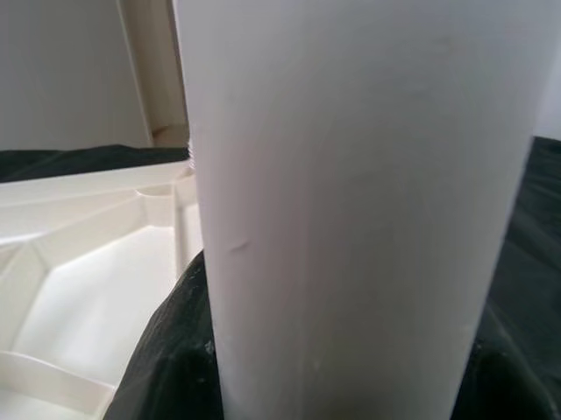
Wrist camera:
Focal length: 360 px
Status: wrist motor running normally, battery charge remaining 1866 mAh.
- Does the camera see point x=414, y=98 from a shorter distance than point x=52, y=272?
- Yes.
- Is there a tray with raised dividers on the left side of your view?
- Yes, there is.
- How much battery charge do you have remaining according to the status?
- 1866 mAh
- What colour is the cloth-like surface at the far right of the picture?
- It is black or very dark.
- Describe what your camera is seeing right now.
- A large, smooth, pale cylinder-like object fills the middle of the view, with a white compartmented tray to its left and dark material behind it.
